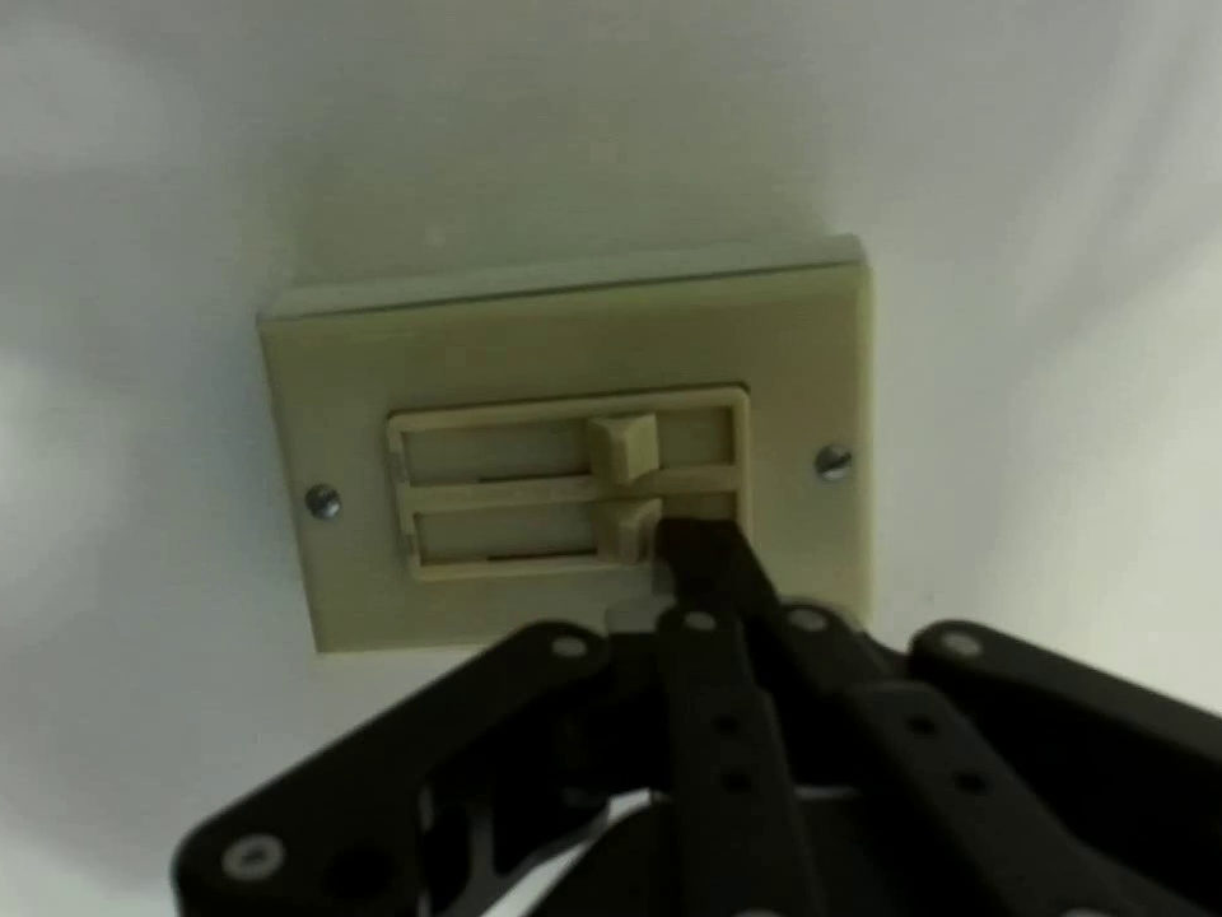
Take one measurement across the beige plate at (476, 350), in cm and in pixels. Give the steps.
Real size ≈ 11.0 cm
Edges: (285, 464), (871, 427)
Size in the image = sqrt((871 - 285)^2 + (464 - 427)^2) = 587 px
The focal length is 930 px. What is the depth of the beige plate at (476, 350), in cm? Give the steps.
Depth = focal length * real size / size in the image = 930 * 11.0 / 587 = 17.4 cm
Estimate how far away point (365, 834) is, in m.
0.09
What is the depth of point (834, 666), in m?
0.12
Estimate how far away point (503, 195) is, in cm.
20.2
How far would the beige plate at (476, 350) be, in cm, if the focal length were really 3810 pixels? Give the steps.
Depth = focal length * real size / size in the image = 3810 * 11.0 / 587 = 71.4 cm
